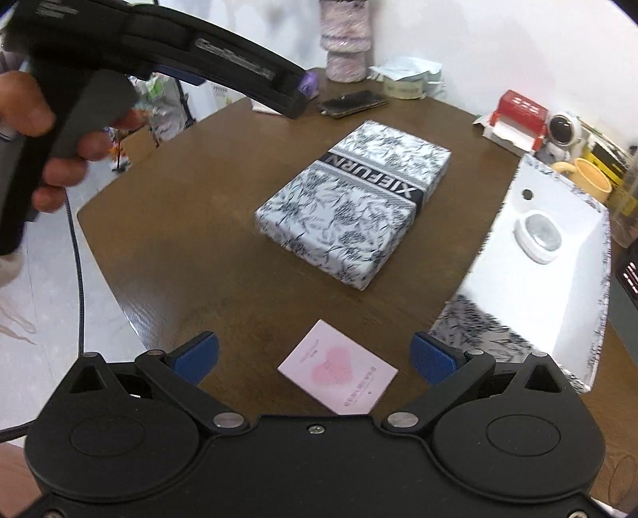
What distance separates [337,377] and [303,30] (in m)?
0.948

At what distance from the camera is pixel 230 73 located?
0.313 feet

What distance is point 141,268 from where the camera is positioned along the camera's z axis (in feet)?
1.212

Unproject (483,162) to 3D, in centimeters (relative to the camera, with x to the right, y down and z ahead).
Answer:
(30.8, -18.0, 45.6)

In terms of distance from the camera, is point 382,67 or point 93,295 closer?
point 382,67

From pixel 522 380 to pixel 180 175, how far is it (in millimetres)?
551

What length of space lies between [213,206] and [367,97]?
43.1 cm

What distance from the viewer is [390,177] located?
0.380 meters

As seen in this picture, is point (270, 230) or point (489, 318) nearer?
point (489, 318)

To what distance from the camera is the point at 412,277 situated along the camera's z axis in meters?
0.333

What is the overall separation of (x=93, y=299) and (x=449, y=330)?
1.612 meters

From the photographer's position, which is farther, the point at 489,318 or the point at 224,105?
the point at 224,105

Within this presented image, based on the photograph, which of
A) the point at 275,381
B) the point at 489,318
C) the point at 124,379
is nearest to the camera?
the point at 124,379

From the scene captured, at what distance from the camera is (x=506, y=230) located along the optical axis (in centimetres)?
35.7

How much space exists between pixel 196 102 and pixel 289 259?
4.940ft

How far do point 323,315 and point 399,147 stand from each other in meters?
0.285

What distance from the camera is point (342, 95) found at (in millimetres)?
622

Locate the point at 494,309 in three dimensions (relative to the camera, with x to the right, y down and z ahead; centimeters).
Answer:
(21.0, 5.6, 29.7)

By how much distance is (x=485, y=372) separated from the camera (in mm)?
71

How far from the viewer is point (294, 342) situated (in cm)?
29.8

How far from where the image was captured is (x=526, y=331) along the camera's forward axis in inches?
10.88

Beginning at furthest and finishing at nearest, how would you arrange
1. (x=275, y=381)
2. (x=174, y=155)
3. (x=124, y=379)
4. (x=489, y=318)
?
(x=174, y=155) → (x=275, y=381) → (x=489, y=318) → (x=124, y=379)

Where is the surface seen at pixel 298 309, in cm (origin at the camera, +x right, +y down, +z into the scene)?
(-1.9, 5.2, 32.0)
